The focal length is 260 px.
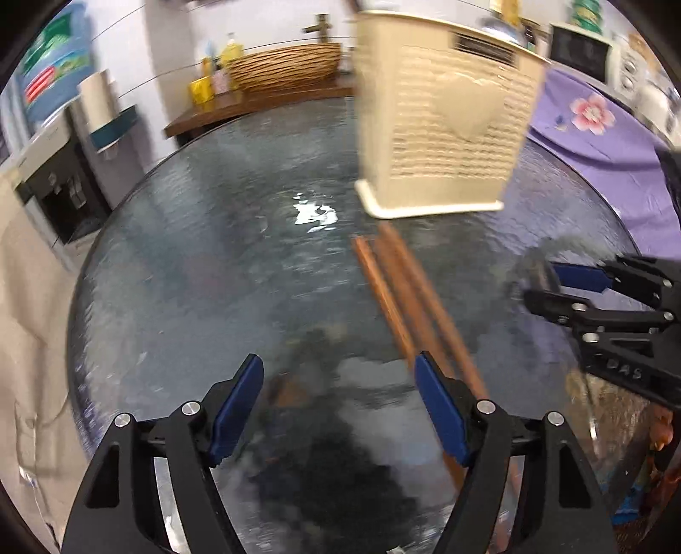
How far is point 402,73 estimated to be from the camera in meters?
0.11

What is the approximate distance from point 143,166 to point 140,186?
61.4 cm

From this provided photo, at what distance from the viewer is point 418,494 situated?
0.303ft

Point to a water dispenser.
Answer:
(64,188)

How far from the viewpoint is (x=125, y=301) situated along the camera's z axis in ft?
0.55

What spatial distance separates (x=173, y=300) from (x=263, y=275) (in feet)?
0.24

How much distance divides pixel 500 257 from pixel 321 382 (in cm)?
16.2

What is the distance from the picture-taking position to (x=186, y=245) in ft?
0.66

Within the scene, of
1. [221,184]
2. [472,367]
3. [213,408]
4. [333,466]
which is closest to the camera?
[213,408]

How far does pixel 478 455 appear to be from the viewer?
0.05 meters

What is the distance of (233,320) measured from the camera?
0.509 ft

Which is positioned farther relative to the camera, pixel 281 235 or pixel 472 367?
pixel 281 235

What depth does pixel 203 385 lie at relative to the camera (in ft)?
0.42

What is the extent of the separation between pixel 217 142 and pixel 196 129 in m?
0.41

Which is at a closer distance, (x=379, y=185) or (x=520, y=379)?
(x=520, y=379)

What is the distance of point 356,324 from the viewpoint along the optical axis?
0.495 feet

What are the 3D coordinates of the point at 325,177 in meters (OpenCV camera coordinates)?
(-0.015, -0.112, 0.251)

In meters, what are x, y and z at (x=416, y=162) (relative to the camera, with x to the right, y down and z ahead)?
(0.054, -0.088, 0.166)
